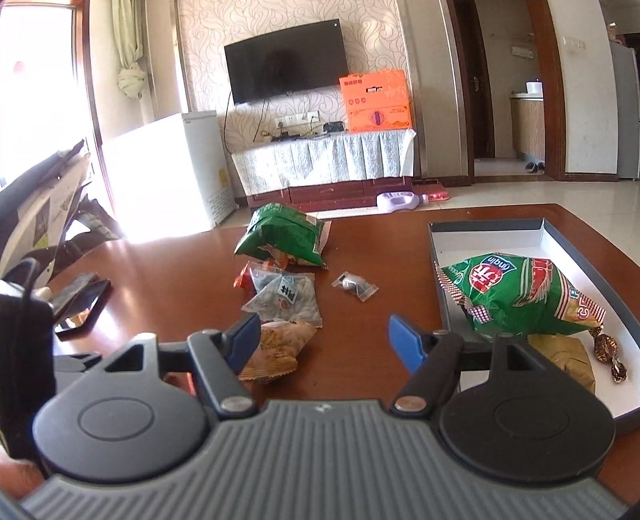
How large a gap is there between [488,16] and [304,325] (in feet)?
13.917

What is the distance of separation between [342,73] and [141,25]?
7.201 ft

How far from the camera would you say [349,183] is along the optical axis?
201.2 centimetres

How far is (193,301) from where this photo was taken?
1.232 ft

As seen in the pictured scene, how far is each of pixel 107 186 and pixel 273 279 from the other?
2.564 meters

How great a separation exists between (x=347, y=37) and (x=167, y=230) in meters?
2.124

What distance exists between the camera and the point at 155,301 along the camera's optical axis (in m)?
0.388

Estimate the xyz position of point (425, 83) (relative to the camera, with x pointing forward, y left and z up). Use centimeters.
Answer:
(197.2, -78.6, 126.9)

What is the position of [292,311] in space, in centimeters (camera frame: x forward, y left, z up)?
(30.9, 3.5, -6.9)

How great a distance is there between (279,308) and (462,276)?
0.185m

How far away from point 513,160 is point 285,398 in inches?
149.32

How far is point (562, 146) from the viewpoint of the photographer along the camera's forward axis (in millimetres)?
1967

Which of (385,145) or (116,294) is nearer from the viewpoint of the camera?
(116,294)

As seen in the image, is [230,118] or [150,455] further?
[230,118]

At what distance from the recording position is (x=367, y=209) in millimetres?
2024

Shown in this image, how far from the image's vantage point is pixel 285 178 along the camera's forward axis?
6.779 feet

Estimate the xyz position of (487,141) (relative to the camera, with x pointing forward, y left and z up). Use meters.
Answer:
(3.231, -2.083, 1.342)

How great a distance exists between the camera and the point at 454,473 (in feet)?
0.129

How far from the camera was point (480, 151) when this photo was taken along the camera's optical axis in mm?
3298

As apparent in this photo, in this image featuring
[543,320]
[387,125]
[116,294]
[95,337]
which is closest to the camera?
[543,320]

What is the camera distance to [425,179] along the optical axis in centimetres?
227.0

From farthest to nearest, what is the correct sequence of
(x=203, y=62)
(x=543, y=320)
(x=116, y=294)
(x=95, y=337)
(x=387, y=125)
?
(x=203, y=62) > (x=387, y=125) > (x=116, y=294) > (x=95, y=337) > (x=543, y=320)

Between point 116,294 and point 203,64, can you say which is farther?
point 203,64
